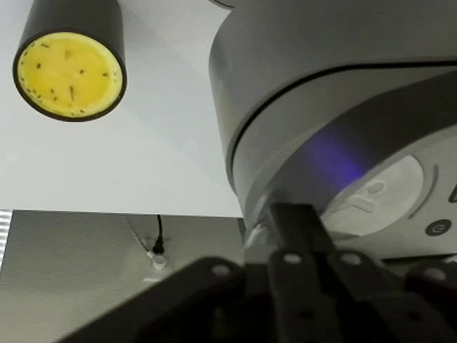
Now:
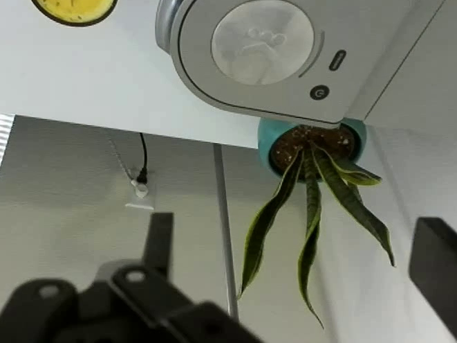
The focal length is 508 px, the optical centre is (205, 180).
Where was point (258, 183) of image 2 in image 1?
hidden
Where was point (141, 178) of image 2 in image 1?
[157, 248]
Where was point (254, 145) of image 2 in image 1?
hidden
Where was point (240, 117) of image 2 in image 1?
hidden
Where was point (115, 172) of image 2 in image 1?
[128, 245]
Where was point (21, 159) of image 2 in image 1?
[26, 240]
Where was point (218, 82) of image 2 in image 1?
hidden
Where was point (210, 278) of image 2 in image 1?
out of view
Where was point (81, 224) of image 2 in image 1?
[96, 308]
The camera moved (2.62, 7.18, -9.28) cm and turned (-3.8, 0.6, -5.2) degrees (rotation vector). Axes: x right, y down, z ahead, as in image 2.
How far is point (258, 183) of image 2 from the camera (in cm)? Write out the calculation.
Match in image 1: hidden, so can't triangulate
Depth by eye ≈ 123.2 cm
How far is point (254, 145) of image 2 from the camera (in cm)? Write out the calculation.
Match in image 1: hidden, so can't triangulate
Depth by eye ≈ 82.6 cm
